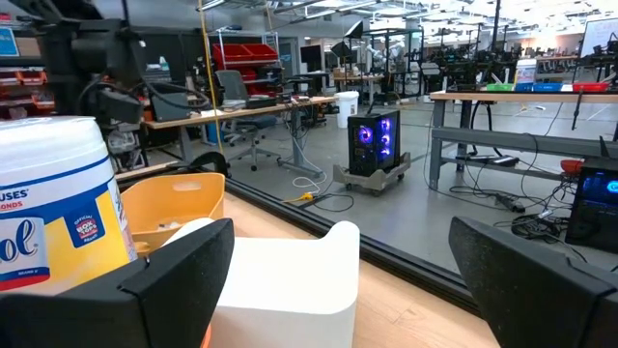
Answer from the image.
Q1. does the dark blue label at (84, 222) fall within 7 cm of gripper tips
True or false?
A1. False.

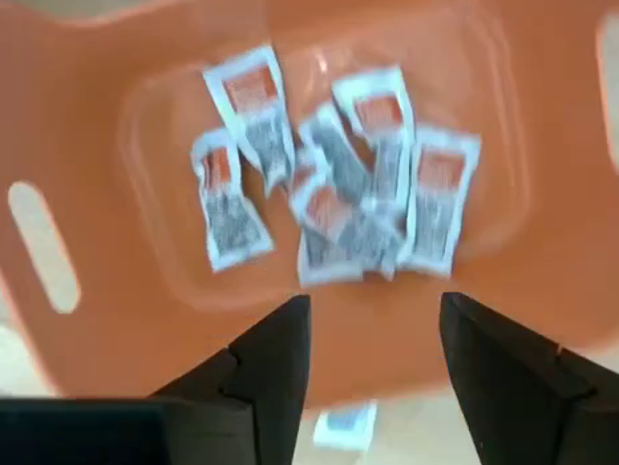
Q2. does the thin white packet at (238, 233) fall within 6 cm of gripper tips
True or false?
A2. False.

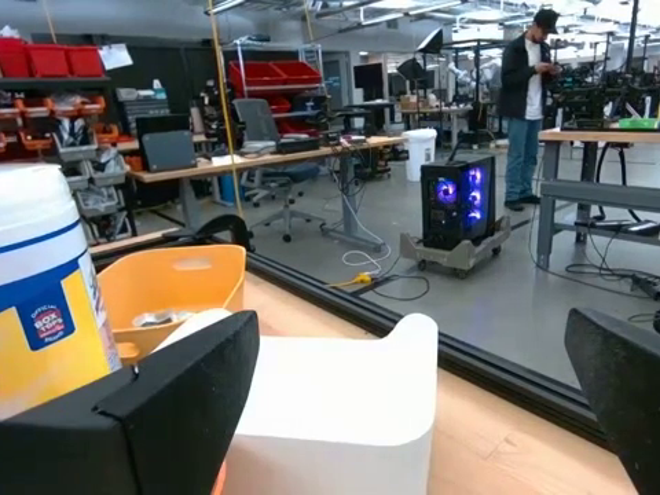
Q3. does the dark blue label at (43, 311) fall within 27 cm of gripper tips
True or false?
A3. True.

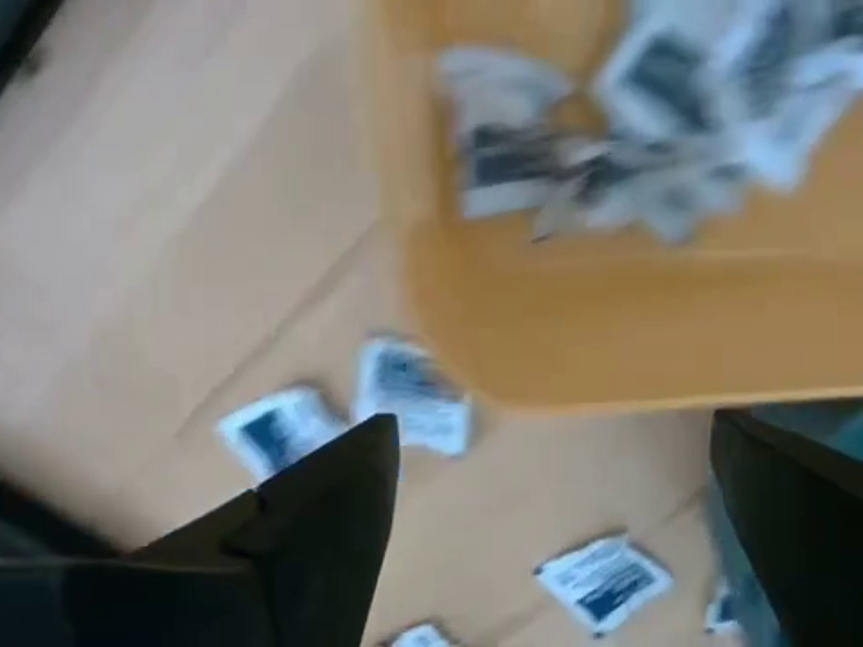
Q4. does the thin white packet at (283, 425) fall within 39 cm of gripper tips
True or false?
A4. True.

